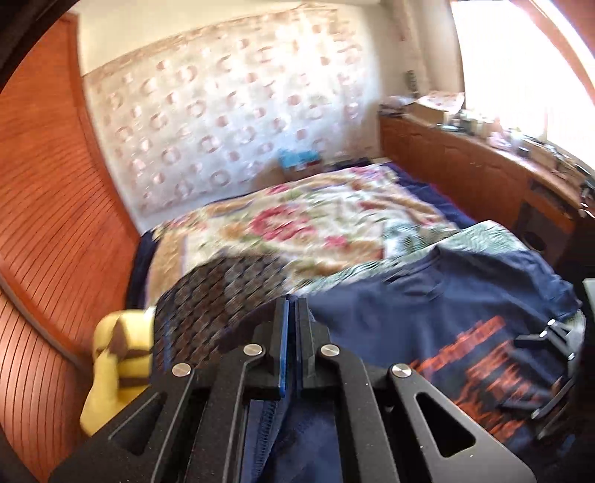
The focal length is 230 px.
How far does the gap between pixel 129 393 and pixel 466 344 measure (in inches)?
21.13

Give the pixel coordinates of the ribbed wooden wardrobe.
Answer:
(48, 230)

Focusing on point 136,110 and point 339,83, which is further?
point 339,83

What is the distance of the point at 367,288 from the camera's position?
0.317 meters

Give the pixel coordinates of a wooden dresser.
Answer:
(483,167)

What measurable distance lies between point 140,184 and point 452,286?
2.087m

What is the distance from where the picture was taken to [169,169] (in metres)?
1.598

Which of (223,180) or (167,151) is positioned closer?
(167,151)

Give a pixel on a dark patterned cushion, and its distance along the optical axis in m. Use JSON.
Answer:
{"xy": [215, 290], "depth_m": 0.257}

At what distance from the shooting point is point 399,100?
59.58 inches

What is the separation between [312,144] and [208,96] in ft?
3.153

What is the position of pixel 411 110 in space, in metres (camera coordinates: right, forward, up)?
(0.994, 1.444, 1.161)

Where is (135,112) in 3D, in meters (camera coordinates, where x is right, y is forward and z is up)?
(-1.204, 1.218, 1.065)

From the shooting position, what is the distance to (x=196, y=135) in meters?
1.515

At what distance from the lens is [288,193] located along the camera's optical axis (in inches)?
46.21

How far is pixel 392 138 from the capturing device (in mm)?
1773

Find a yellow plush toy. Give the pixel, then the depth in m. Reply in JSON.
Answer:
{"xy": [119, 352], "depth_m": 0.295}

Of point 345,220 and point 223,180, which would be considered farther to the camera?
point 223,180

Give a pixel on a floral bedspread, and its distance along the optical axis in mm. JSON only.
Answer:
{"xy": [316, 222], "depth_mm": 961}

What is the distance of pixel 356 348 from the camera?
0.251 m

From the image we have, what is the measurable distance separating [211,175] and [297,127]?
2.668 ft

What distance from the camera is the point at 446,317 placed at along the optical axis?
26.0 centimetres
